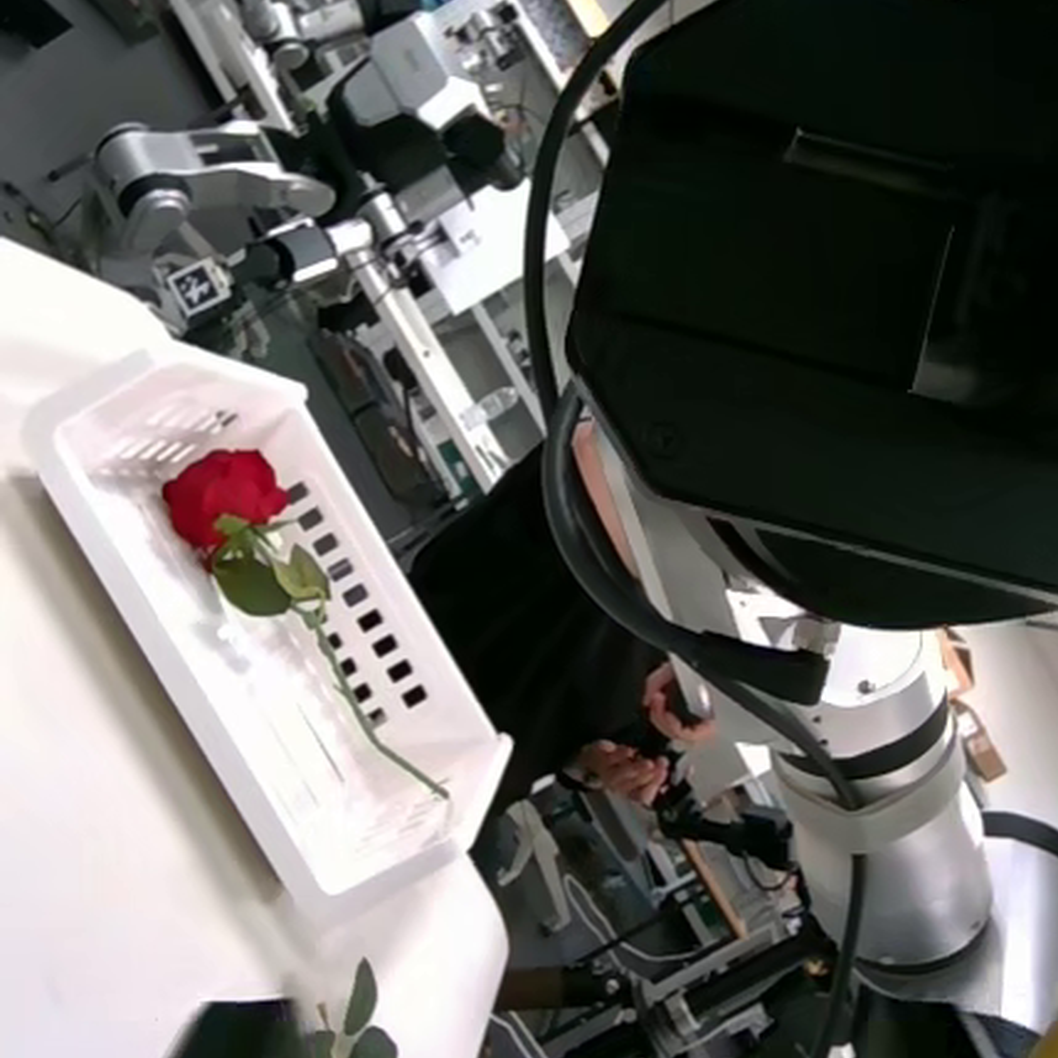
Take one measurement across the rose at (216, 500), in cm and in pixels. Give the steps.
Actual size: about 8.2 cm
Edges: (174, 525), (272, 468)
Size in the image = sqrt((272 - 174)^2 + (525 - 468)^2) = 113 px
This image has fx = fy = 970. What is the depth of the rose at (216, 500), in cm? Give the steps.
Distance from the camera = focal length * actual size / size in the image = 970 * 8.2 / 113 = 70.4 cm
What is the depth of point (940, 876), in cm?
33.3
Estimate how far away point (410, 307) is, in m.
3.330
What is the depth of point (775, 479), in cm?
11.9
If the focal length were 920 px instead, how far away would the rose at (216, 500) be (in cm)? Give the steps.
Distance from the camera = focal length * actual size / size in the image = 920 * 8.2 / 113 = 66.8 cm
